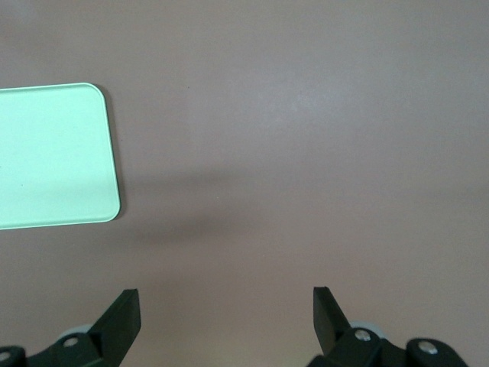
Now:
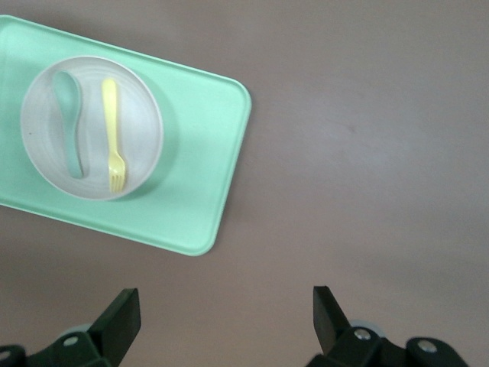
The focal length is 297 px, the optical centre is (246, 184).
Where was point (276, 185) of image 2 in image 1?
[149, 147]
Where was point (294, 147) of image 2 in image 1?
[149, 114]
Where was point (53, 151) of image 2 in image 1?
out of view
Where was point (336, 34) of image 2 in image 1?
[144, 21]
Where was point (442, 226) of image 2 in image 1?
[284, 133]
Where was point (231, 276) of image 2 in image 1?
[146, 227]
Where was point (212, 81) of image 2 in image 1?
[72, 89]
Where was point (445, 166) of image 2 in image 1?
[266, 87]
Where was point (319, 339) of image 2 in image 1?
on the gripper
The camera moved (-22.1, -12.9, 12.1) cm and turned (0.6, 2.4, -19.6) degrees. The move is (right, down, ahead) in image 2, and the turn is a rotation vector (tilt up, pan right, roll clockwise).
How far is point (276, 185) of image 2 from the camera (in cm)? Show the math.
Same point in image 1: (149, 147)
Lens distortion: small
Corrected for the turn = (149, 147) rotated by (-0.6, -2.4, 19.6) degrees = (153, 117)
Parallax in x = 153 - 276 = -123 px
Pixels from centre = 153 - 246 = -93 px
Depth = (focal length · move right - pixels from centre · move ahead) / parallax = (297 · (-22.1) - (-93) · 12.1) / (-123) = (-6563.7 - (-1125.3)) / (-123) = -5438.4 / (-123) = 44.2 cm
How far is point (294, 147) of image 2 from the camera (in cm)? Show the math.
Same point in image 1: (149, 114)
Lens distortion: small
Corrected for the turn = (149, 114) rotated by (-0.6, -2.4, 19.6) degrees = (165, 85)
Parallax in x = 165 - 294 = -129 px
Pixels from centre = 165 - 246 = -81 px
Depth = (focal length · move right - pixels from centre · move ahead) / parallax = (297 · (-22.1) - (-81) · 12.1) / (-129) = (-6563.7 - (-980.1)) / (-129) = -5583.6 / (-129) = 43.3 cm
